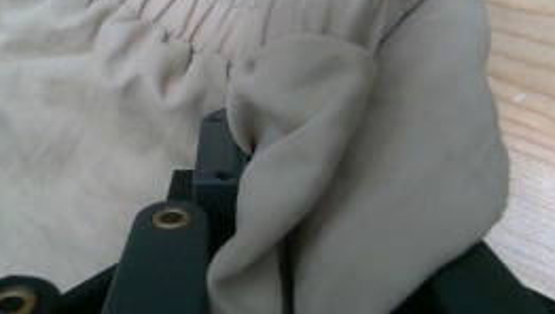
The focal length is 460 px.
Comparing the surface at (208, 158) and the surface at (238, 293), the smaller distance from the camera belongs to the surface at (238, 293).
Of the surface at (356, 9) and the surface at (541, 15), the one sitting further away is the surface at (541, 15).
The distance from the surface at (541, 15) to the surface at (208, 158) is 11.0cm.
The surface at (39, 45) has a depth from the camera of 12.2cm.
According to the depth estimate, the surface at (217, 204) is 7.8cm from the camera.
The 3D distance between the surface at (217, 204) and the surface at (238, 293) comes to 1.9cm.
